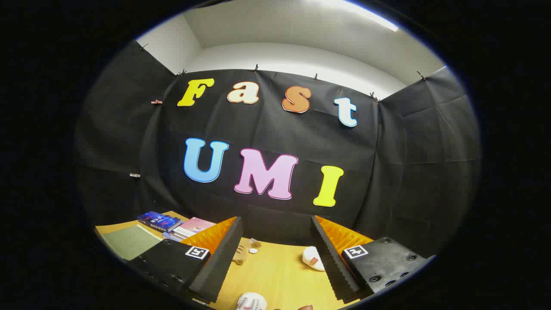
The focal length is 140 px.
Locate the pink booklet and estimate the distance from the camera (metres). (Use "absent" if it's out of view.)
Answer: (194, 226), 0.569 m
